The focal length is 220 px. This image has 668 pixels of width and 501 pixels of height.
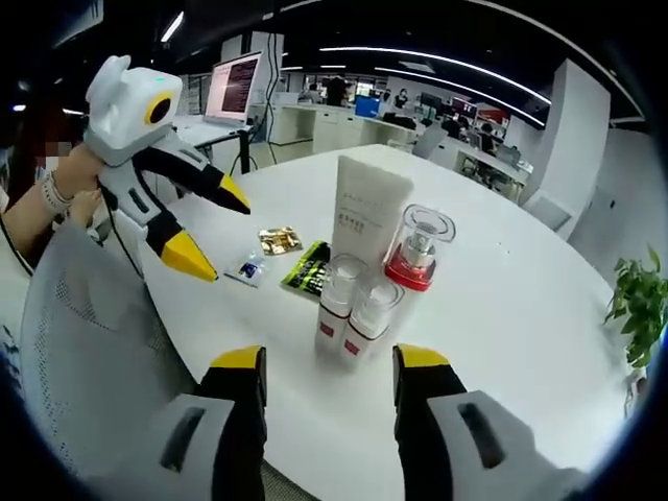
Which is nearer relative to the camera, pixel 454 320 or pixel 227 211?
pixel 454 320

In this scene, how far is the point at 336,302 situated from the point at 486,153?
357.9 cm

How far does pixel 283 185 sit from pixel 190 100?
17.803 feet

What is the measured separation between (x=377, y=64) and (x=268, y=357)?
590.5 centimetres

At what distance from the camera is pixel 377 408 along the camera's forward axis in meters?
0.179

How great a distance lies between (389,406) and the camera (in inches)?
7.12

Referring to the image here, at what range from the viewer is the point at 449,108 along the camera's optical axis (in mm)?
3378

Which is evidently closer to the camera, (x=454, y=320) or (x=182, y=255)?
(x=182, y=255)

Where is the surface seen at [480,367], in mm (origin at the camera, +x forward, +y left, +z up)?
(211, -197, -154)

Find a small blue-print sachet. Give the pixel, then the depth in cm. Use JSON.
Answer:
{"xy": [248, 269], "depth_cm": 30.6}

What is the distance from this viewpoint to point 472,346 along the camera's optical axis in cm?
23.8

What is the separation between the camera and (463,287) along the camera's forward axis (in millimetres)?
324

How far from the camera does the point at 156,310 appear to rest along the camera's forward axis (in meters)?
0.230

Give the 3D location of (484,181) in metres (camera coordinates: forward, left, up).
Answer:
(2.636, -2.335, 1.067)

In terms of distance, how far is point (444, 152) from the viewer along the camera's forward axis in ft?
6.075

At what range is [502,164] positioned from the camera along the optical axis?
210.4 centimetres

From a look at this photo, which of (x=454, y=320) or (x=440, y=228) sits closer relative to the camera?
(x=440, y=228)

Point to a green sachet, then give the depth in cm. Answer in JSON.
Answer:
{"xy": [309, 269], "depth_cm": 31.8}

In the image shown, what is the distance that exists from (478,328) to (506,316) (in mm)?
83
